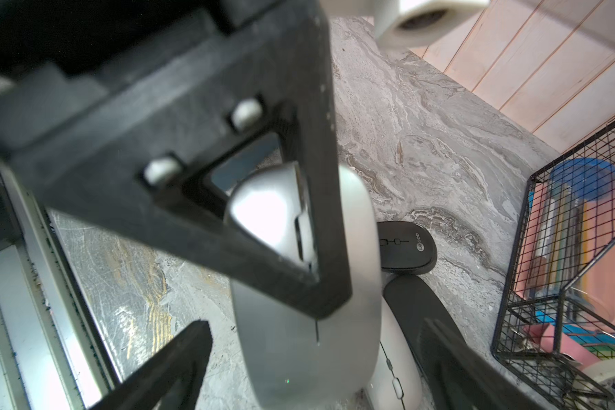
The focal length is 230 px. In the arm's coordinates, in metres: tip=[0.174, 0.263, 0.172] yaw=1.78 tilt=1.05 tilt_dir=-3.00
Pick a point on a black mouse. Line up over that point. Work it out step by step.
Black mouse: pixel (407, 242)
Where the gripper would land: (297, 350)
Gap right in the image ~ 0.121 m
Gap up in the image ~ 0.101 m
Image right, in the arm's axes = (cos(yaw), sin(yaw)) = (cos(1.78), sin(1.78)) = (-0.208, 0.978)
Image up, in the arm's axes = (-sin(yaw), cos(yaw)) = (-0.978, -0.208)
Move = gap right * image right + gap up * image up = 0.121 * (-0.208, 0.978) + 0.101 * (-0.978, -0.208) = (-0.124, 0.097) m
Goal = tip + move = (0.174, 0.263) + (-0.124, 0.097) = (0.050, 0.360) m
Length of the move = sqrt((-0.124)**2 + 0.097**2) = 0.157 m
Lined up before the move (within 0.02 m)? 0.157 >= 0.02, so no
